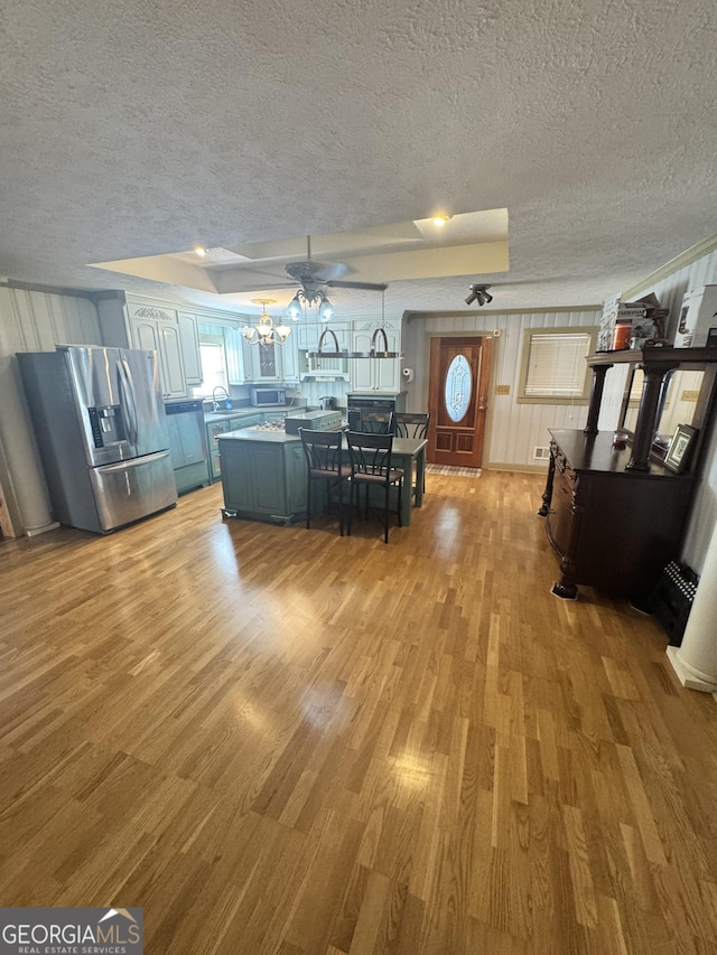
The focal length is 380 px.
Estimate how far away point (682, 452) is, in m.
2.368
